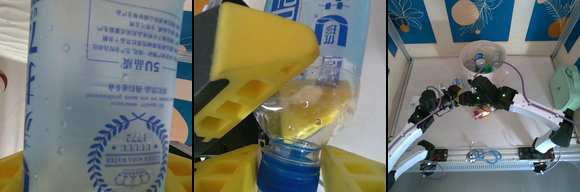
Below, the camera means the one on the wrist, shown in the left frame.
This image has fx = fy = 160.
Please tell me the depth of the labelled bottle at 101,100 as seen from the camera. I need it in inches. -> About 2.2 in.
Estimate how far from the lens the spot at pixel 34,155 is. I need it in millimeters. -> Estimated at 54 mm.
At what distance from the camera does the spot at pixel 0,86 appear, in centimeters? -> I'd say 29.4 cm.
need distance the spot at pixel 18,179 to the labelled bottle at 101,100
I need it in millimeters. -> Around 44 mm.
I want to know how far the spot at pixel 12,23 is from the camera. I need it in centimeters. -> About 17.0 cm from the camera.
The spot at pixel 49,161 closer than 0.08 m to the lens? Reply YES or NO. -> YES.
